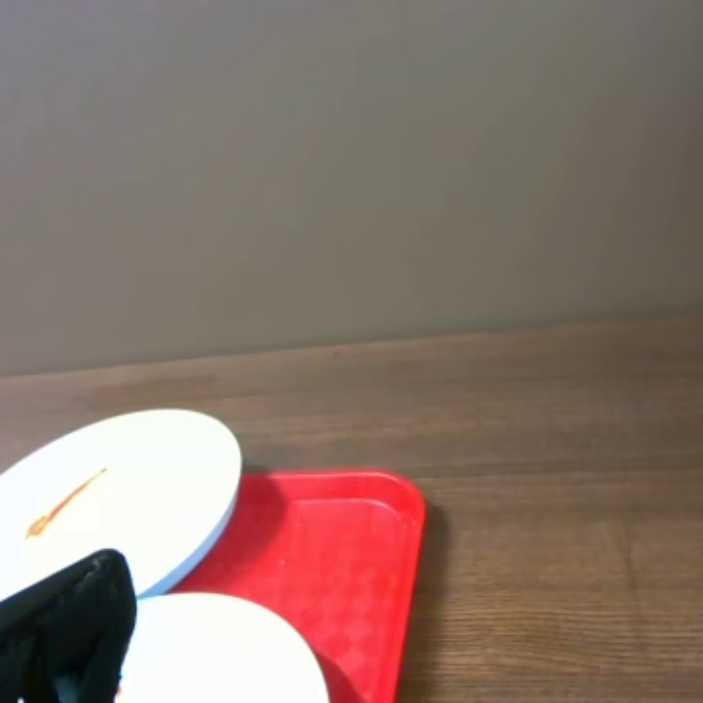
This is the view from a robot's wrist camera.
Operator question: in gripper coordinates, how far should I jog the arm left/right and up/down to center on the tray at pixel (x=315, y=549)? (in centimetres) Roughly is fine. The alignment correction needed for the tray at pixel (x=315, y=549) in the gripper's own frame is 7 centimetres to the left and 19 centimetres down.
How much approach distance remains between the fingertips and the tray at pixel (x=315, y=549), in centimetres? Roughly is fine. Something like 22 centimetres.
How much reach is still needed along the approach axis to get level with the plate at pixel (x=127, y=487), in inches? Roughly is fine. 11 inches ahead.
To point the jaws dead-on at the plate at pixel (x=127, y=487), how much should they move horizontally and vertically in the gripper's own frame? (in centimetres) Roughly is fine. Aligning the claw with the plate at pixel (x=127, y=487) in the tool frame takes 21 centimetres to the left and 19 centimetres down.
